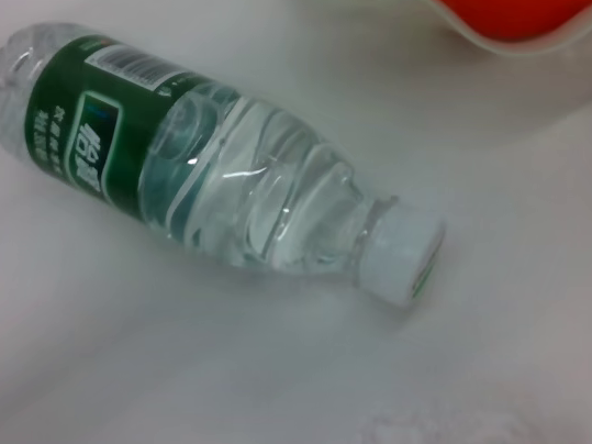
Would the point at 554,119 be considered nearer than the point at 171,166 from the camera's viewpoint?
No

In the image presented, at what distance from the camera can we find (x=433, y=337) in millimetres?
237

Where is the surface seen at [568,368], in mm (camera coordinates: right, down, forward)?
(91, 49, 225)

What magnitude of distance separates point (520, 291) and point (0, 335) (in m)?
0.200

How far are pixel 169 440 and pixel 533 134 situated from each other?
0.585 ft

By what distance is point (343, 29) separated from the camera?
0.299 m

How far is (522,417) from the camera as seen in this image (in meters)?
0.221

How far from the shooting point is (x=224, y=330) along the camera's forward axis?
251 millimetres

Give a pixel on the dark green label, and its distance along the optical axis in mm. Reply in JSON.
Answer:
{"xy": [143, 141], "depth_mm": 224}

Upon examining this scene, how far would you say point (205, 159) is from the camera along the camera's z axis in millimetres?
222

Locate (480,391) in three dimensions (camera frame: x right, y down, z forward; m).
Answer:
(0.062, 0.057, 0.227)

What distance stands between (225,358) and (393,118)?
11.9 centimetres

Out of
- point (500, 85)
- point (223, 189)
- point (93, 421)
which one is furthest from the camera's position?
point (500, 85)

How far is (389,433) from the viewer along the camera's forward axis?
0.742 feet

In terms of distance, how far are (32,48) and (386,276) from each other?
156mm

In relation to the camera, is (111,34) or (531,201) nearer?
(531,201)

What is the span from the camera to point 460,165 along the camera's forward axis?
262mm

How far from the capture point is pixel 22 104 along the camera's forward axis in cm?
24.2
